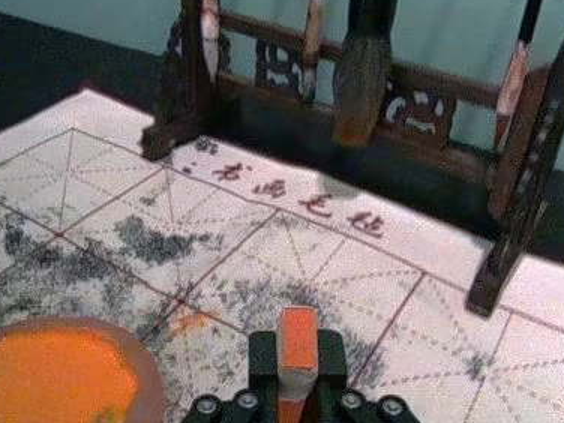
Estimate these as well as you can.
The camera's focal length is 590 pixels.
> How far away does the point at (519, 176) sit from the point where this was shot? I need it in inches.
roughly 12.0 inches
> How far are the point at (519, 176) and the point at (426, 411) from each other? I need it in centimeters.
roughly 12.6 centimeters
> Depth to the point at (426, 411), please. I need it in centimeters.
roughly 27.2 centimeters
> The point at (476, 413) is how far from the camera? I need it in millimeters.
roughly 273 millimeters
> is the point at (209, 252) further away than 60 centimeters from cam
no
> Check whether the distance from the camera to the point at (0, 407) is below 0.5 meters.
yes
